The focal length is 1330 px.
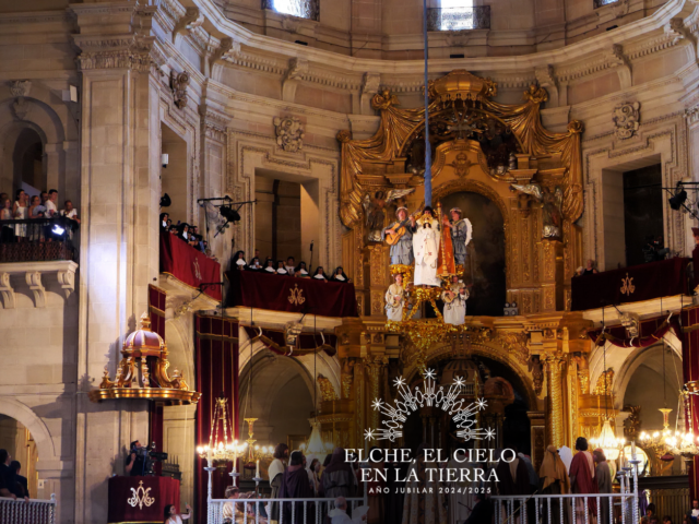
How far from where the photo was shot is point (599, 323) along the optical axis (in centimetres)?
2921

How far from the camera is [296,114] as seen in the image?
3015 centimetres

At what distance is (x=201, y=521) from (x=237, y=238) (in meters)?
6.46

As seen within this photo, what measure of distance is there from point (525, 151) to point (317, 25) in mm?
5628

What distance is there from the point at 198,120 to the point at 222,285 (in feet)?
11.7

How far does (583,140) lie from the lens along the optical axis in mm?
30258

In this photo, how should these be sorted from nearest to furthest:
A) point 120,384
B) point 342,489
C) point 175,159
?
point 342,489 → point 120,384 → point 175,159

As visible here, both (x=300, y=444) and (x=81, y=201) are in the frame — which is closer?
(x=81, y=201)

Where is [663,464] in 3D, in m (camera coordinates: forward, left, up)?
(31.03, -7.39, -4.77)

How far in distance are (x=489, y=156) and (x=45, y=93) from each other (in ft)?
35.6

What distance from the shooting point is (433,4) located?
3192cm

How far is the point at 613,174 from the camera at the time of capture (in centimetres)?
3013

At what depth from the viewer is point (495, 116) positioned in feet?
101

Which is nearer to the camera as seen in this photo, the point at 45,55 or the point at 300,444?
the point at 45,55

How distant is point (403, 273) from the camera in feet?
78.2

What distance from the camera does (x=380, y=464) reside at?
22761 millimetres

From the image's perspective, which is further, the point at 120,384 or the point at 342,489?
the point at 120,384

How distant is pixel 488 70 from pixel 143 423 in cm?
1259

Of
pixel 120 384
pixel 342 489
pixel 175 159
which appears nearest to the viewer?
pixel 342 489

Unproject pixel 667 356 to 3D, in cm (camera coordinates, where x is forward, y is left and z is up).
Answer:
(3145, -759, -225)

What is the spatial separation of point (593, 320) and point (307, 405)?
26.0 ft

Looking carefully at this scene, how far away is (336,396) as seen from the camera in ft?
98.2

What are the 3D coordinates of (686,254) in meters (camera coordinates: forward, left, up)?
(27.75, -7.09, 0.15)
